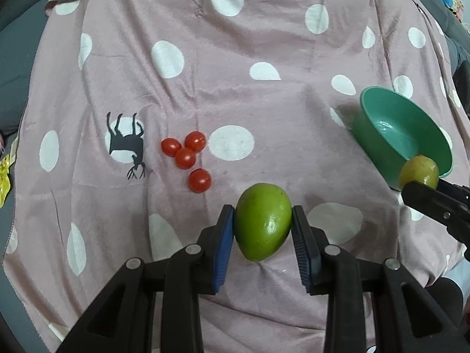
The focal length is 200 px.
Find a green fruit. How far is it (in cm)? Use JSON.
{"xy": [261, 221], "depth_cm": 10.1}
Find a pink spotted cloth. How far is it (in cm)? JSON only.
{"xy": [247, 45], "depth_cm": 35.7}
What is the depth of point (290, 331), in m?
0.136
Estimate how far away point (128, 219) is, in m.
0.199
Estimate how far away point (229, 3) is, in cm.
28.8
